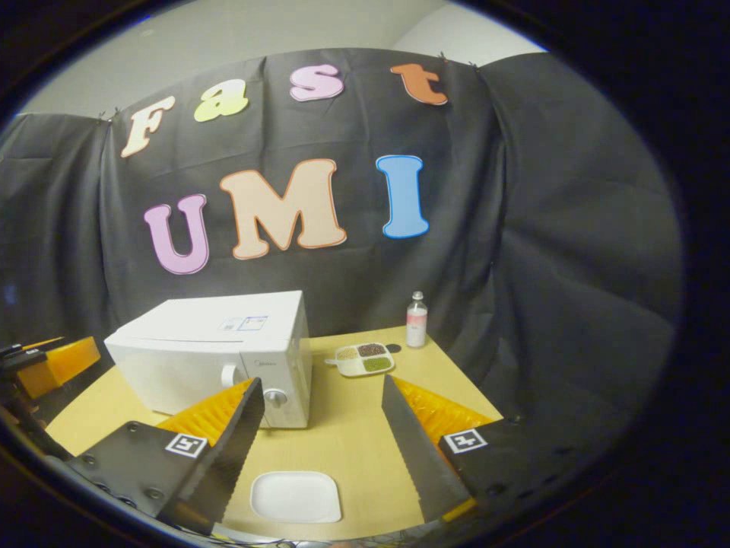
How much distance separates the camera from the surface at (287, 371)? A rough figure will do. roughly 34 centimetres
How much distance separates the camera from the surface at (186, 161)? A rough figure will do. roughly 58 centimetres
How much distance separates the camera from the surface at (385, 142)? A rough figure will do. roughly 71 centimetres
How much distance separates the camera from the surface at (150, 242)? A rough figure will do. roughly 62 centimetres
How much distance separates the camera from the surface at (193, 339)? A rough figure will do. roughly 34 centimetres
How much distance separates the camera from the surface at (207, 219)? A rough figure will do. roughly 66 centimetres
